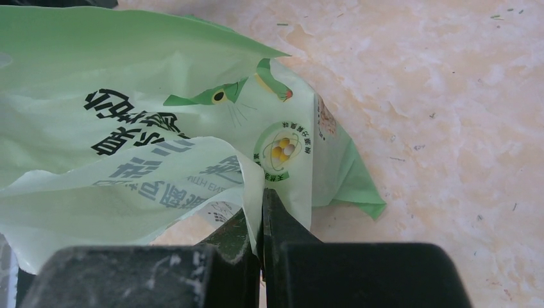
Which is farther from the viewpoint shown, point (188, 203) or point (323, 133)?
point (323, 133)

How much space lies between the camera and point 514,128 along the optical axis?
26.1cm

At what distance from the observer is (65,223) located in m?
0.134

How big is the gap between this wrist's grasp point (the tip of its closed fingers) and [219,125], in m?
0.057

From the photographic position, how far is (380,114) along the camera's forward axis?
0.289 meters

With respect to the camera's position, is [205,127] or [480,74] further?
[480,74]

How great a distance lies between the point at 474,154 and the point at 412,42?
0.141 meters

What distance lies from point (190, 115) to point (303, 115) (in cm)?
6.9

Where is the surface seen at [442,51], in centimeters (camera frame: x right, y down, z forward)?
(18.6, -11.5, 30.0)

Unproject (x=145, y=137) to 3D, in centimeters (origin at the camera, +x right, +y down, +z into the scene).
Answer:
(-7.3, -1.1, 16.0)

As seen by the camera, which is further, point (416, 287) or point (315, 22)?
point (315, 22)

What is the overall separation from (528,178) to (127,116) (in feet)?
1.069

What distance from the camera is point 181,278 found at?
31mm

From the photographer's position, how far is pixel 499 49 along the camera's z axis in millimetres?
290

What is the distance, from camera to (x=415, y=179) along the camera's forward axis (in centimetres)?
26.1

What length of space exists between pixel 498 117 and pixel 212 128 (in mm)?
275

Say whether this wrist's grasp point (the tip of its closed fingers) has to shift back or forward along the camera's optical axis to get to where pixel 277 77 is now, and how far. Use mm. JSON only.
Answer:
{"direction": "forward", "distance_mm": 30}

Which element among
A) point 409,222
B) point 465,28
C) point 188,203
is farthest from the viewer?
point 465,28

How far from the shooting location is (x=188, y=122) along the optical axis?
17.0cm

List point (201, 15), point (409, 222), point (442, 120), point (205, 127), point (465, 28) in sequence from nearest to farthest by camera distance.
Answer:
point (205, 127)
point (409, 222)
point (442, 120)
point (465, 28)
point (201, 15)

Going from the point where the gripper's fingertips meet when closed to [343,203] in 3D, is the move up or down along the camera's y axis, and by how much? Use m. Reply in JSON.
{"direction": "down", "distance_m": 0.025}

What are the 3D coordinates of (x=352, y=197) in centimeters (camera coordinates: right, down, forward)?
(7.5, 3.9, 26.0)

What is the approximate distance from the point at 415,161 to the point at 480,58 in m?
0.138

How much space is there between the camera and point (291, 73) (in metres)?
0.182

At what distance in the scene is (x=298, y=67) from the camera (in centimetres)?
32.4

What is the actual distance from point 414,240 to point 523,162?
124mm

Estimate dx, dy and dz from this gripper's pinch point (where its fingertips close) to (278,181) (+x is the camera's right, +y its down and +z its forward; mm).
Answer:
(8, -6, 8)
